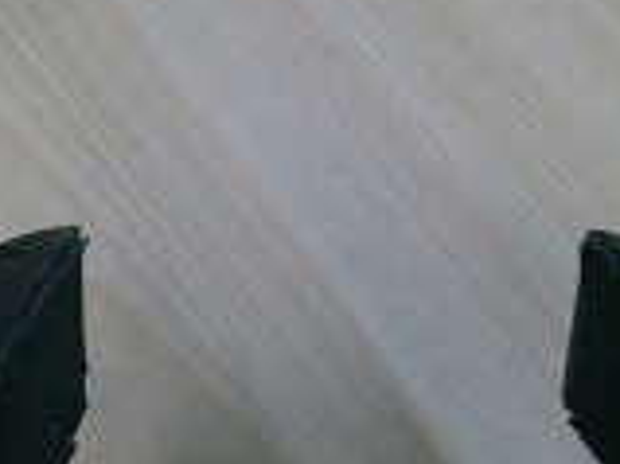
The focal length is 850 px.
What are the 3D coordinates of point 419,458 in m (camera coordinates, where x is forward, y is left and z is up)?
(0.131, -0.016, -0.034)

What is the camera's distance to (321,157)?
0.151 m

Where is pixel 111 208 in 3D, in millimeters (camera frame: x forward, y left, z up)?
(143, 34, 4)

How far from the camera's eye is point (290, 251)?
0.470 feet

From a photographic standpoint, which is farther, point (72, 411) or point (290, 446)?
point (290, 446)

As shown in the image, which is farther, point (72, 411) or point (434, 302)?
point (434, 302)

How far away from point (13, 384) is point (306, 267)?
7.4 cm

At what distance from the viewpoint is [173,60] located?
15.6 centimetres

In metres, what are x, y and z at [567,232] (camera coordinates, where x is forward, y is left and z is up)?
(0.150, -0.044, 0.000)

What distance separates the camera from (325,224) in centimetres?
14.6

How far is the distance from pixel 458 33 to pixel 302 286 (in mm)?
61

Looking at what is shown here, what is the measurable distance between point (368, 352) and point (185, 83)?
59 mm

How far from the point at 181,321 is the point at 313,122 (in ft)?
0.145

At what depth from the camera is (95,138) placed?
0.148 m

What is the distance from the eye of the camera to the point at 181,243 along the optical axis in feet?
0.464

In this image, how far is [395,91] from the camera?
0.521ft

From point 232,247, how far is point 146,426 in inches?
1.29

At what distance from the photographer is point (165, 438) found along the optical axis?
128 millimetres

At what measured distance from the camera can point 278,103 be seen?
155mm

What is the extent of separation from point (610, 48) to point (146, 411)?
0.111 meters

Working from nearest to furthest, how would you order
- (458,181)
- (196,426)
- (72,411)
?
(72,411) < (196,426) < (458,181)

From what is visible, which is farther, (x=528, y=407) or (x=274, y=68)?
(x=274, y=68)

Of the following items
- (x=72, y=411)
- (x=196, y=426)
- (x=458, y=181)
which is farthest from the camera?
(x=458, y=181)
